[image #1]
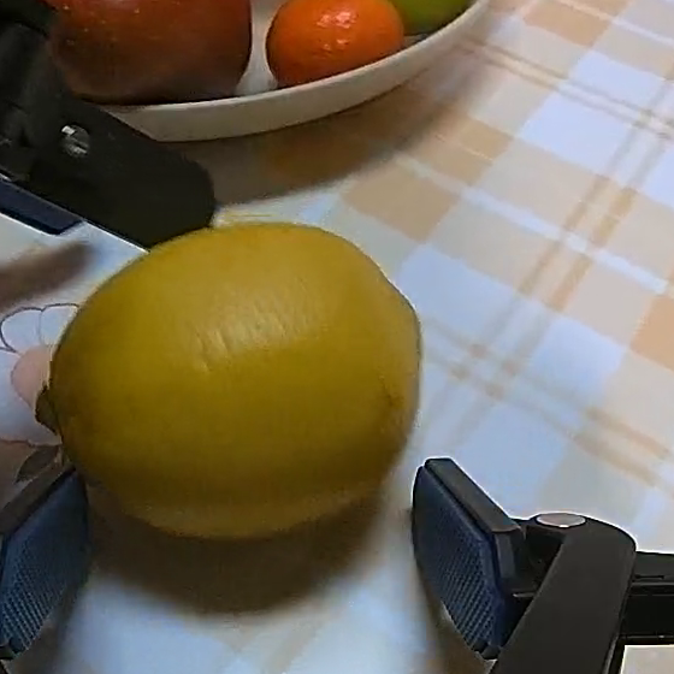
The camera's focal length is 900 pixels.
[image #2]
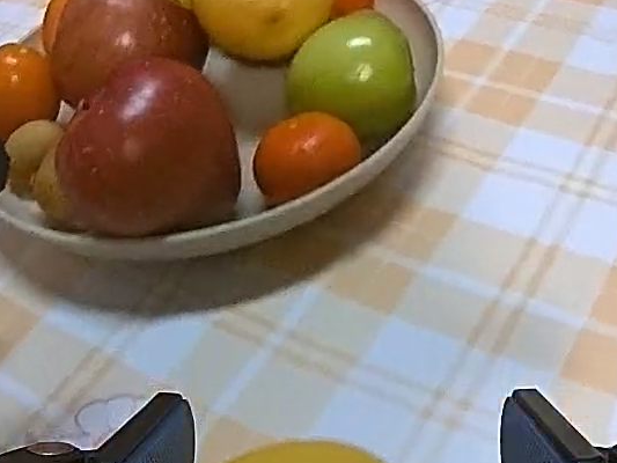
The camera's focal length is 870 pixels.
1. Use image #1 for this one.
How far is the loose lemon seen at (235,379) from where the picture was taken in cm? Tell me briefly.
About 11.8 centimetres.
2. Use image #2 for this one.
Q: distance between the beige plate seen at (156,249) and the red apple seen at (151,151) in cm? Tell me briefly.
Best guess: 3.2 centimetres.
